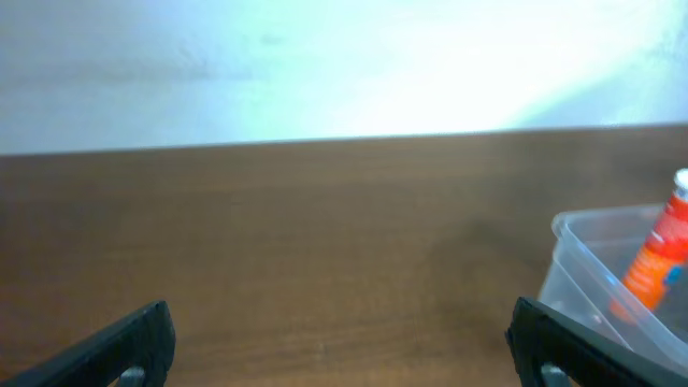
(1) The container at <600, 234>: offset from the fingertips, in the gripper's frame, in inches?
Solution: right by 8.9 in, then down by 3.7 in, then forward by 7.4 in
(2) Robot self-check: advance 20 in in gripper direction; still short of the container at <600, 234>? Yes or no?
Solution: no
